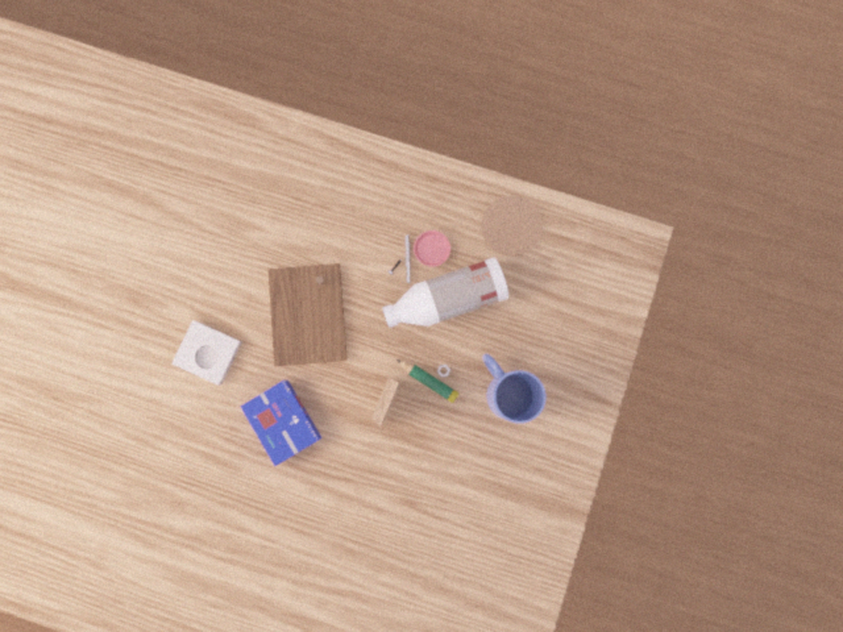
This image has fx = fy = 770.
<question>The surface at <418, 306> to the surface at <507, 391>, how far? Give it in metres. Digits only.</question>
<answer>0.181</answer>
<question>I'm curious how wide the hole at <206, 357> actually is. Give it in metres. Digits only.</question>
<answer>0.034</answer>
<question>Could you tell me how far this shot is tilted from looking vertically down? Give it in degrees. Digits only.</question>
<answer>5</answer>
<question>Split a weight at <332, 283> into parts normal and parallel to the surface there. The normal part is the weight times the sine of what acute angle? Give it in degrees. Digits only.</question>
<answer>89</answer>
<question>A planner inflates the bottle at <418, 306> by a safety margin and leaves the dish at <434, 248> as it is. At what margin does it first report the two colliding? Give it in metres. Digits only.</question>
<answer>0.023</answer>
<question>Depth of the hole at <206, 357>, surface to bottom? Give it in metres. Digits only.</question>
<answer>0.011</answer>
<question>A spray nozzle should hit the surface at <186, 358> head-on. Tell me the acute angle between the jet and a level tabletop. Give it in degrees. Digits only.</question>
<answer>90</answer>
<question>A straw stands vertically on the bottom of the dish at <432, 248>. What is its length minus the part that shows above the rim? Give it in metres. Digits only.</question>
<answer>0.007</answer>
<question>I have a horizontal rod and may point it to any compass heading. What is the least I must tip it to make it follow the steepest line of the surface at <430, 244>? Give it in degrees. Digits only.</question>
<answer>1</answer>
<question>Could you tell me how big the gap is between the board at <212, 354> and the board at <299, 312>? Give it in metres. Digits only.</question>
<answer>0.046</answer>
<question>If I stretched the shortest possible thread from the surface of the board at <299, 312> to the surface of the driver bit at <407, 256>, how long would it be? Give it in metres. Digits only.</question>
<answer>0.093</answer>
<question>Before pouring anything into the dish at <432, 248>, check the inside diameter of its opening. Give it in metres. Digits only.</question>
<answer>0.049</answer>
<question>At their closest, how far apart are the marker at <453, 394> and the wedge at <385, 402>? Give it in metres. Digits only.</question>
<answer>0.016</answer>
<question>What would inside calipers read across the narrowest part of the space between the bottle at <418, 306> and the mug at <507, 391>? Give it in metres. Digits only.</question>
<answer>0.066</answer>
